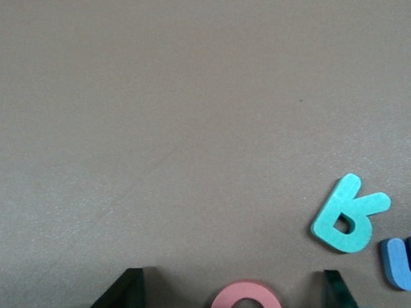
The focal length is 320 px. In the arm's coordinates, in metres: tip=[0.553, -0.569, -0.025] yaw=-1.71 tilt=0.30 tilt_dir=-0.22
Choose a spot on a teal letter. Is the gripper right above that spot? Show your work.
Teal letter: pixel (349, 214)
Spot straight below the gripper: (234, 287)
Error right in the picture ≈ 0.055 m
Error up in the picture ≈ 0.034 m
Picture right, in the arm's axes = (cos(yaw), sin(yaw)) = (cos(-1.71), sin(-1.71)) = (-0.139, -0.990)
Picture up, in the arm's axes = (-sin(yaw), cos(yaw)) = (0.990, -0.139)
Move = error right × picture right + error up × picture up = 0.055 × (-0.139, -0.990) + 0.034 × (0.990, -0.139) = (0.026, -0.059) m
Goal = tip + move = (0.553, -0.569) + (0.026, -0.059) = (0.579, -0.628) m
Distance to move = √(0.026² + (-0.059)²) = 0.064 m
Lined up (within 0.02 m)? 0.064 ≥ 0.02, so no
